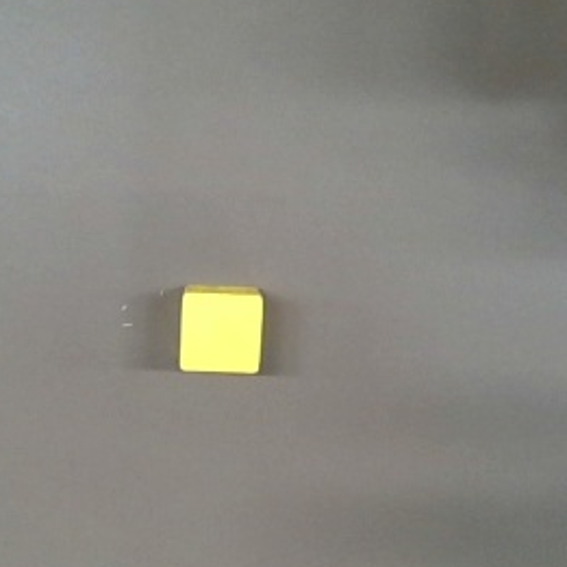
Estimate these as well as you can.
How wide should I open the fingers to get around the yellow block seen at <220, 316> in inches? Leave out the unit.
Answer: 1.9
